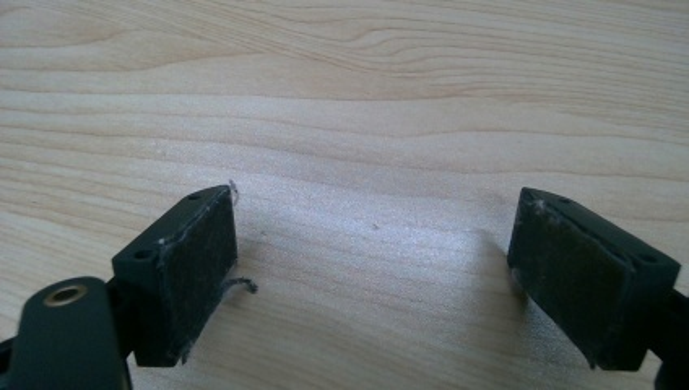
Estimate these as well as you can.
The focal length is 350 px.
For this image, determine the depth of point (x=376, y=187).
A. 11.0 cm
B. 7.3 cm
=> A.
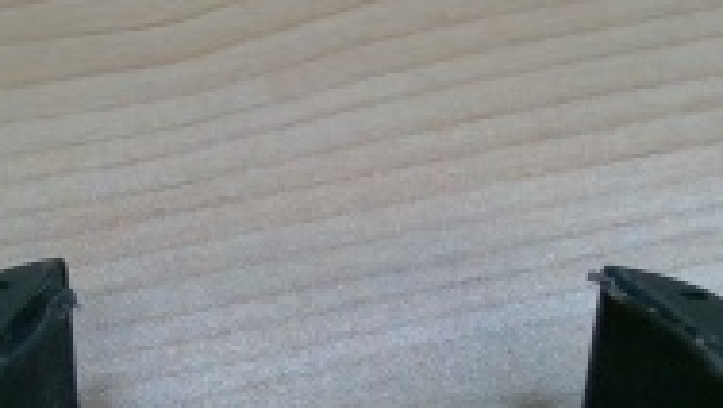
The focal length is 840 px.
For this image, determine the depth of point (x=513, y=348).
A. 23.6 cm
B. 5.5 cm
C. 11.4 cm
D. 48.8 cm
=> C.
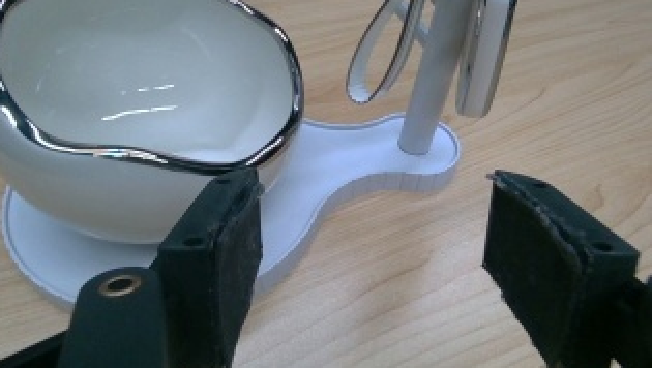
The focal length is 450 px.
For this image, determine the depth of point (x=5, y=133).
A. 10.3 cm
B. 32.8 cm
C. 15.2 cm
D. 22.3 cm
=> C.
